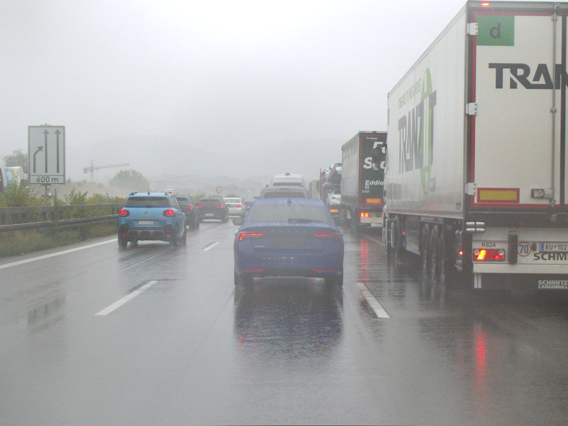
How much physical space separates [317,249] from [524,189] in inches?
151

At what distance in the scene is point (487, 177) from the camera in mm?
15817

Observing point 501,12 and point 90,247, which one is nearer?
point 501,12

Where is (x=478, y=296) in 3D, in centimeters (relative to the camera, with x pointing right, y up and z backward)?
(253, -108, -1586)

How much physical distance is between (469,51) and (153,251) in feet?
65.3

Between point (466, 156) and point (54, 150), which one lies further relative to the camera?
point (54, 150)

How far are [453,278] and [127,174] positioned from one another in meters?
27.5

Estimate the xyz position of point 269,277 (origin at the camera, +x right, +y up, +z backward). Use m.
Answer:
(-0.23, -0.98, -18.66)

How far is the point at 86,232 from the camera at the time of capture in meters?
40.2

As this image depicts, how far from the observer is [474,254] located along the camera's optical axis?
1598 centimetres

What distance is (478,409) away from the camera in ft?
52.1

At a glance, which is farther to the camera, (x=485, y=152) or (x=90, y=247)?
(x=90, y=247)

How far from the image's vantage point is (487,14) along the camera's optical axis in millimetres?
15818

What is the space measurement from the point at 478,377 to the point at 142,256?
2748cm

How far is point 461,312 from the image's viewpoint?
52.2ft

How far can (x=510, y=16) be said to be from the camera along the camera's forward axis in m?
15.8

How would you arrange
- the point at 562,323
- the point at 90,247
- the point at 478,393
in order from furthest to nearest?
the point at 562,323
the point at 90,247
the point at 478,393

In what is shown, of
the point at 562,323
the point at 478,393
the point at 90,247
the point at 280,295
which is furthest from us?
the point at 562,323

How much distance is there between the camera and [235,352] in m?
18.4

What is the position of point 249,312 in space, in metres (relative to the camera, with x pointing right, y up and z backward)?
(-0.53, -1.50, -18.50)

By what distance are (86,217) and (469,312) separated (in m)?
27.7

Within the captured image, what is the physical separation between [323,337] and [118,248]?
24.5 m

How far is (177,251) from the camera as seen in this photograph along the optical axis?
34.5 m
